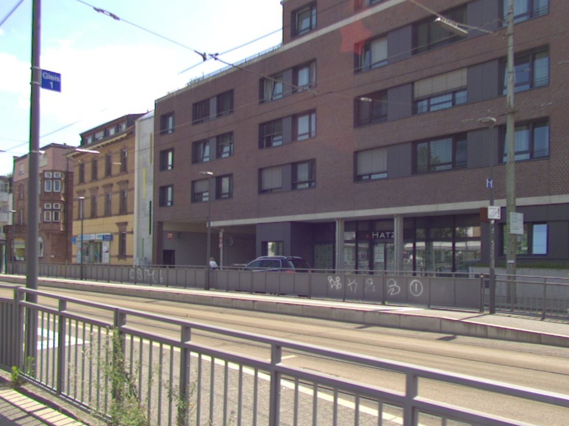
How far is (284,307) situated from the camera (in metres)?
13.8

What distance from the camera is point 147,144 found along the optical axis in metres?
43.3

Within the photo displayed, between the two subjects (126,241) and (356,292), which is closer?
(356,292)

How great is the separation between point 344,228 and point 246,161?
8993mm

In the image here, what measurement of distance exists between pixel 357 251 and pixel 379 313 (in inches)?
691

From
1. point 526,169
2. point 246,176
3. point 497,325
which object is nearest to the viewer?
point 497,325

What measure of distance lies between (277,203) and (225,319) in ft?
61.4

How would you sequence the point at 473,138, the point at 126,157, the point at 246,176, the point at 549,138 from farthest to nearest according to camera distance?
1. the point at 126,157
2. the point at 246,176
3. the point at 549,138
4. the point at 473,138

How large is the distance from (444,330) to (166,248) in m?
34.0

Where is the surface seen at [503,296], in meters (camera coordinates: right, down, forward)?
(5.28, 1.95, 11.97)

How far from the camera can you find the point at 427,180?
24.0 metres

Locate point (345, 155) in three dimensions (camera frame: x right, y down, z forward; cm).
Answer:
(337, -307, 2766)

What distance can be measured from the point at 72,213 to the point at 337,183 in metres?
42.3

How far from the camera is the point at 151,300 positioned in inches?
733

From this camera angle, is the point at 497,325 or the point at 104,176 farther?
the point at 104,176

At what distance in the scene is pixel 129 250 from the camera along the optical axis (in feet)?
145

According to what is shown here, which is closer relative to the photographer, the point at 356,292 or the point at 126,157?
the point at 356,292

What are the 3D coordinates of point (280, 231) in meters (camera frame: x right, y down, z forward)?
(-0.26, 1.13, 30.93)

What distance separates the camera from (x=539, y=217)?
20.5m

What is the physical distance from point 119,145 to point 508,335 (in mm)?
42678

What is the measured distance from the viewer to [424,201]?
24.1 m

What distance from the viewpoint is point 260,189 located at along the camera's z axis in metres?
32.6

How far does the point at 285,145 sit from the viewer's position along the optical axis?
101 feet
